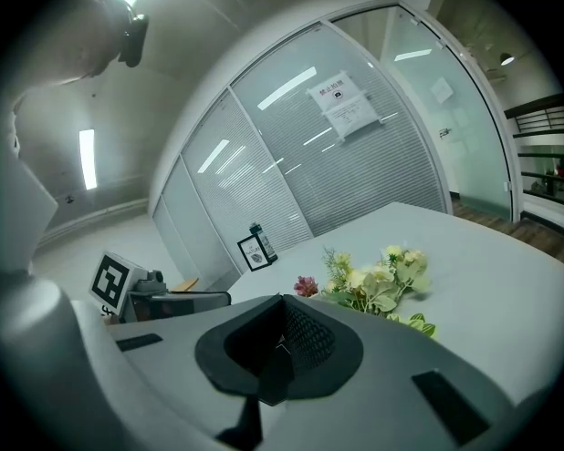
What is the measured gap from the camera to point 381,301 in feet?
0.559

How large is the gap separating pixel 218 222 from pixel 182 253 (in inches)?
61.51

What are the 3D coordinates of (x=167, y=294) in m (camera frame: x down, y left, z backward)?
(0.099, 0.165, -0.152)

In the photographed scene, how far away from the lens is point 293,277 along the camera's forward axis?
508 millimetres

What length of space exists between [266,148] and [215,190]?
77.5 centimetres

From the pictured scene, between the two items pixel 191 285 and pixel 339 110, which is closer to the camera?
pixel 339 110

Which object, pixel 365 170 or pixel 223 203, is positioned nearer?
pixel 365 170

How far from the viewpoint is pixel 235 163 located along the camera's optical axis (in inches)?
49.39

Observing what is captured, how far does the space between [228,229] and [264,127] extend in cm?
113.1

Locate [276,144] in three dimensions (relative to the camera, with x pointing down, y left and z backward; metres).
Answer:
(-0.668, 0.050, -1.042)

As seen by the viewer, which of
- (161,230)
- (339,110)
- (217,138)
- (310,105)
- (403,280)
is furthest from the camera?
(161,230)

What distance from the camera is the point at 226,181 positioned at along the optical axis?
1.362 m

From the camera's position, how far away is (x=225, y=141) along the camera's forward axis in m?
1.225

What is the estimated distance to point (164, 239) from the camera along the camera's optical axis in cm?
264.3

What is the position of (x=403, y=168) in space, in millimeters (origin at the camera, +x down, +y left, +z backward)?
(-399, -832, -722)

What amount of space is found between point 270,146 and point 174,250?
2.904 metres

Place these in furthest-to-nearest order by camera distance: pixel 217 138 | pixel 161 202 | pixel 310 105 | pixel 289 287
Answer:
pixel 161 202 > pixel 217 138 > pixel 310 105 > pixel 289 287

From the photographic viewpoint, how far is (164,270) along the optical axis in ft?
8.477

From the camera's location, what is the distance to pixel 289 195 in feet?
3.653

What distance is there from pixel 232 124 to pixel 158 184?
81.94 inches

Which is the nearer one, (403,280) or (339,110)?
(403,280)

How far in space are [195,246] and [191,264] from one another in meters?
0.621

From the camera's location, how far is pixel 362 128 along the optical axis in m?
0.755
